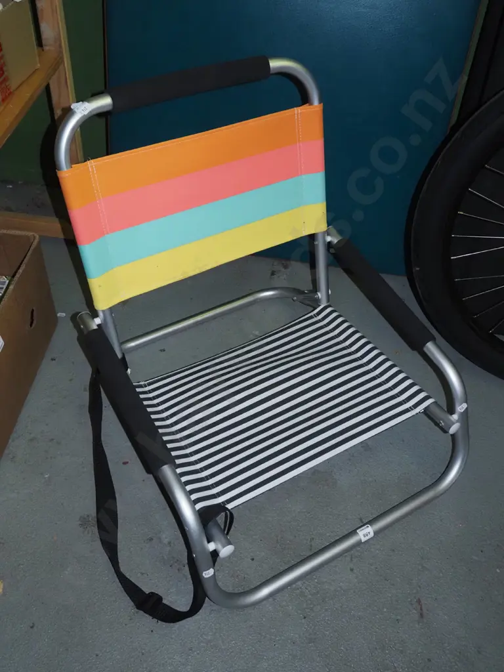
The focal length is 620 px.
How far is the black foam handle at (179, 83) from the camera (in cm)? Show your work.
Edge pixels: (112, 100), (270, 65)
Real span ≈ 25.5 cm
Span in the image = sqrt((270 - 112)^2 + (100 - 65)^2) = 162 px
Distance = focal length * real span / span in the image = 620 * 25.5 / 162 = 97.6 cm
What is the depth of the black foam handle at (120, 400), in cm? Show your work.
Edge pixels: (84, 327), (159, 469)
Real span ≈ 25.3 cm
Span in the image = sqrt((159 - 84)^2 + (469 - 327)^2) = 161 px
Distance = focal length * real span / span in the image = 620 * 25.3 / 161 = 97.4 cm
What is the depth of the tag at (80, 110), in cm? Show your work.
Edge pixels: (70, 108), (90, 108)
Real span ≈ 2.9 cm
Span in the image = 90 - 70 = 20 px
Distance = focal length * real span / span in the image = 620 * 2.9 / 20 = 89.9 cm
